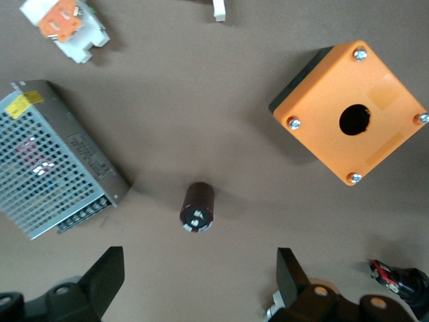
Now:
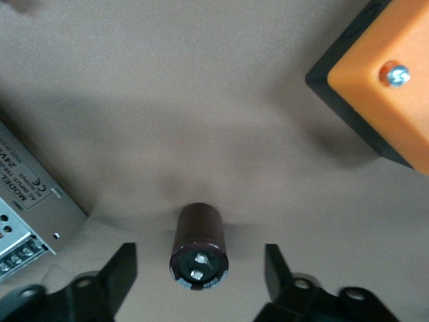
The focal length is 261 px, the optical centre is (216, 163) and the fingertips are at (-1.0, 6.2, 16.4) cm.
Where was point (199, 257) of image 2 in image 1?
[196, 212]
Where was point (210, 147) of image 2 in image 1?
[208, 147]
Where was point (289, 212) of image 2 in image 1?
[259, 190]
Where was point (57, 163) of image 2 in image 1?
[115, 154]
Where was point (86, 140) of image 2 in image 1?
[131, 140]
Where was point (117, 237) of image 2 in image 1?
[148, 200]
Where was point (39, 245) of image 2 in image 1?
[103, 202]
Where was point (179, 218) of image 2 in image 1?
[187, 190]
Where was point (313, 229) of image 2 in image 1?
[275, 202]
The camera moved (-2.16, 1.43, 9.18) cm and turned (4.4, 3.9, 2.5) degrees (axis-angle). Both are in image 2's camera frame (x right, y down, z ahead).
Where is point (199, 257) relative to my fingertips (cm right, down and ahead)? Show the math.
In image 1: (196, 212)
Lens distortion: small
Corrected for the turn = (196, 212) rotated by (-4.4, -3.9, -2.5) degrees = (180, 235)
Disparity in y = 235 - 257 = -22 px
Pixels from centre = 235 - 163 = 72 px
Depth = (focal length × move down - pixels from centre × move ahead) / disparity = (261 × 1.43 - 72 × 9.18) / (-22) = (373.23 - 660.96) / (-22) = -287.73 / (-22) = 13.1 cm
Right of the camera = (x - centre x) × depth / focal length = (199 - 216) × 13.1 / 261 = -0.9 cm
Down from the camera = (y - centre y) × depth / focal length = (257 - 163) × 13.1 / 261 = 4.7 cm
From the fingertips = (right, down, depth) - fingertips = (-0.9, 4.7, 13.1) - (-1.0, 6.2, 16.4) = (0.1, -1.5, -3.3) cm
Between the fingers? maybe
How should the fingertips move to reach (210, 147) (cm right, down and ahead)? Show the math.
In image 1: (208, 147)
Lens distortion: small
Corrected for the turn = (208, 147) rotated by (-4.4, -3.9, -2.5) degrees = (190, 168)
Disparity in y = 168 - 147 = 21 px
Pixels from centre = 168 - 163 = 5 px
Depth = (focal length × move down - pixels from centre × move ahead) / disparity = (261 × 1.43 - 5 × 9.18) / 21 = (373.23 - 45.9) / 21 = 327.33 / 21 = 15.6 cm
Right of the camera = (x - centre x) × depth / focal length = (210 - 216) × 15.6 / 261 = -0.4 cm
Down from the camera = (y - centre y) × depth / focal length = (147 - 163) × 15.6 / 261 = -1.0 cm
From the fingertips = (right, down, depth) - fingertips = (-0.4, -1.0, 15.6) - (-1.0, 6.2, 16.4) = (0.6, -7.2, -0.8) cm
Between the fingers? no
